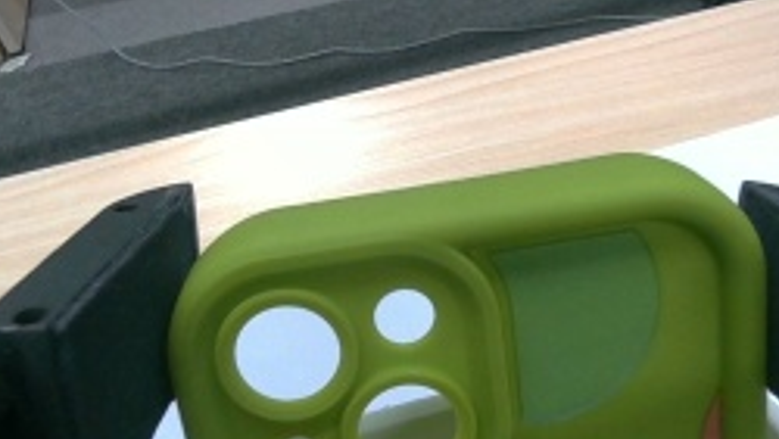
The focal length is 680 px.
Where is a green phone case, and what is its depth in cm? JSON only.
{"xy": [574, 353], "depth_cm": 8.3}
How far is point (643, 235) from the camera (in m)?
0.082
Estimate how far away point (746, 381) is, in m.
0.084
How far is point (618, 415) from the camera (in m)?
0.084
